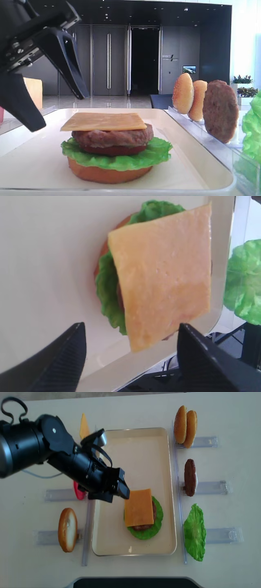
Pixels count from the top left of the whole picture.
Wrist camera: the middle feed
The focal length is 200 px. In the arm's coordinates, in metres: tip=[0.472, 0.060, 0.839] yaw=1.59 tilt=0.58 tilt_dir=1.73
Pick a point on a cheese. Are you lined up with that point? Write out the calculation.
Cheese: at (163, 274)
Where the gripper would land: (102, 308)
Offset right in the image ~ 0.033 m
Offset up in the image ~ 0.029 m
Image right, in the arm's axes = (cos(yaw), sin(yaw)) = (cos(1.59), sin(1.59)) = (-0.019, 1.000)
Image up, in the arm's axes = (-sin(yaw), cos(yaw)) = (-1.000, -0.019)
Move = offset right * image right + offset up * image up = 0.033 * (-0.019, 1.000) + 0.029 * (-1.000, -0.019) = (-0.030, 0.032) m
New position = tip + move = (0.472, 0.060) + (-0.030, 0.032) = (0.442, 0.092) m
Length of the move = sqrt((-0.030)**2 + 0.032**2) = 0.044 m
Lined up (within 0.02 m)? 0.044 >= 0.02, so no
